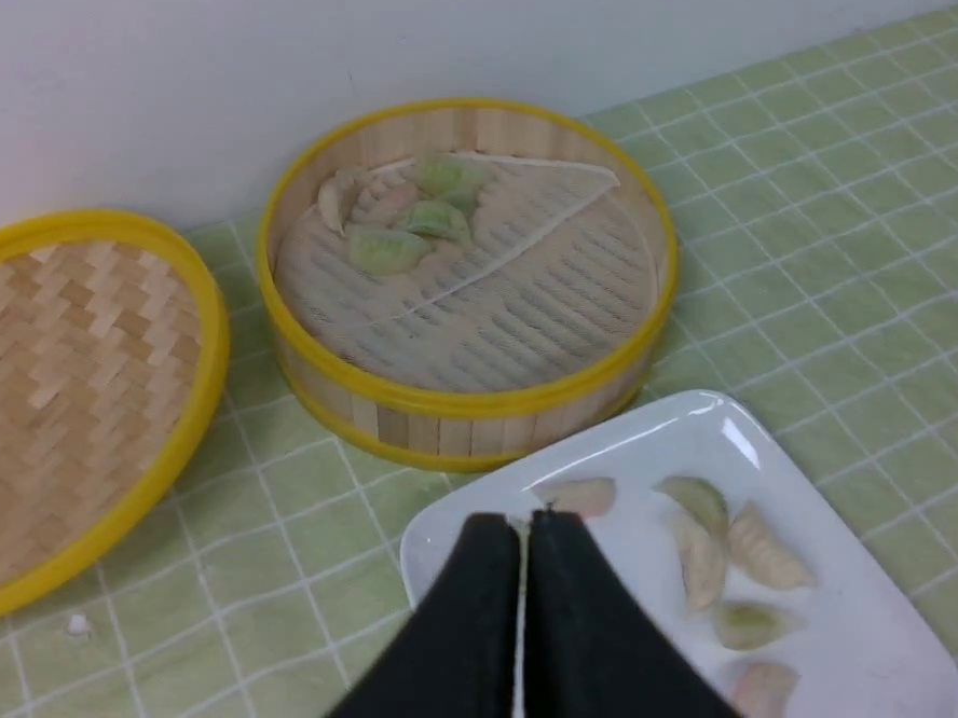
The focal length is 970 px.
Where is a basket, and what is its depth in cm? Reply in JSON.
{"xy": [450, 428], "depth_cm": 53.9}
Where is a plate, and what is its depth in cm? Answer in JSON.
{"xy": [872, 662], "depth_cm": 50.9}
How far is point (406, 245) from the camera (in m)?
0.623
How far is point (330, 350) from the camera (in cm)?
57.3
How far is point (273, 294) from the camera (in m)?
0.560
